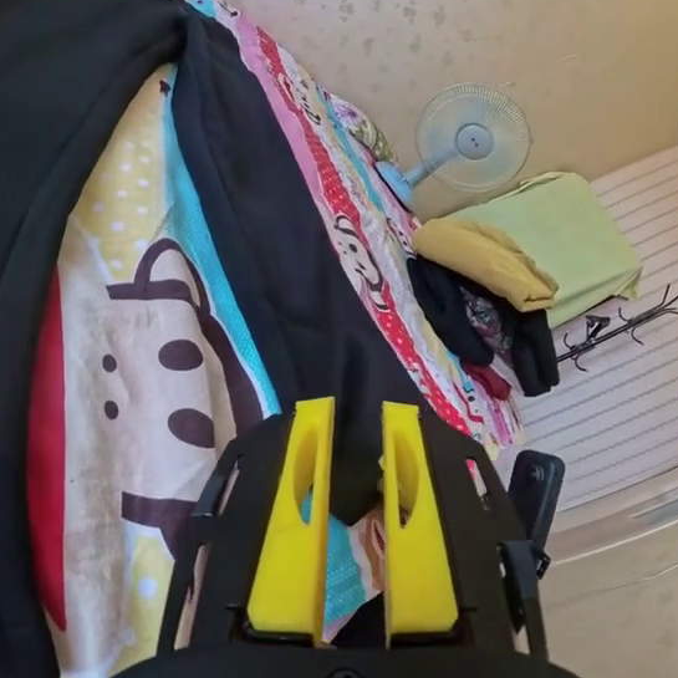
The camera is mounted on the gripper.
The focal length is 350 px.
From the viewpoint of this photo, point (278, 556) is 6.6 centimetres away.
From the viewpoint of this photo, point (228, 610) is 5.4 centimetres away.
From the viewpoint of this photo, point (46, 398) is 13.8 centimetres away.
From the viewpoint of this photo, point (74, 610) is 9.3 centimetres away.
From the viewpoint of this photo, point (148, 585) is 13.0 centimetres away.
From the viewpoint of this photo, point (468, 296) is 96.5 centimetres away.
